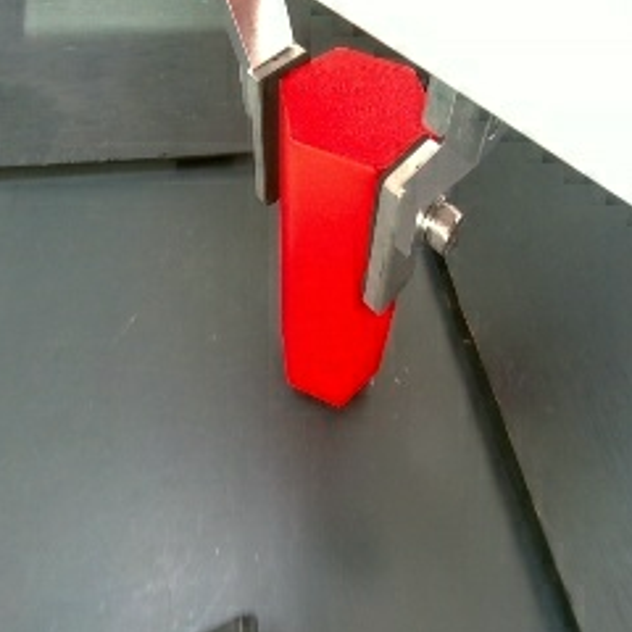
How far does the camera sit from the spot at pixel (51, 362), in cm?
19.8 centimeters
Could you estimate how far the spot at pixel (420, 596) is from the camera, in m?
0.166 meters
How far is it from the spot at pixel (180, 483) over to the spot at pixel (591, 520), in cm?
16.7 centimeters
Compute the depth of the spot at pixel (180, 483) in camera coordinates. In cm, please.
17.8 centimeters
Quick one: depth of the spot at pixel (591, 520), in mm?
162 millimeters
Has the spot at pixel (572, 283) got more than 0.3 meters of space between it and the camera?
no
